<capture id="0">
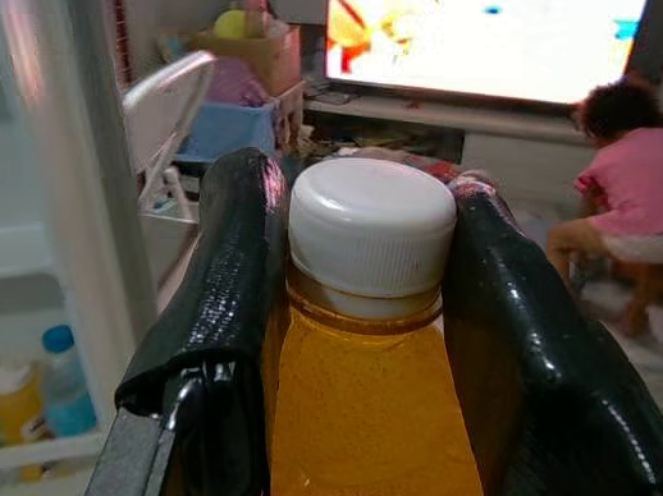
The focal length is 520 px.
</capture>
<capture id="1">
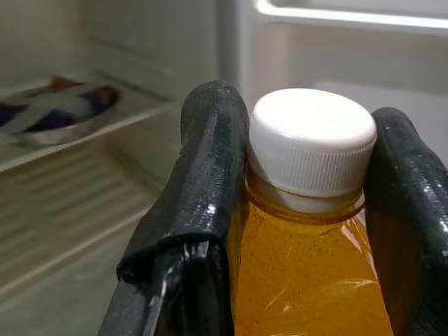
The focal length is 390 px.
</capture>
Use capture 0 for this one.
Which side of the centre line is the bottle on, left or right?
Left.
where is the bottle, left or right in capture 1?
Right.
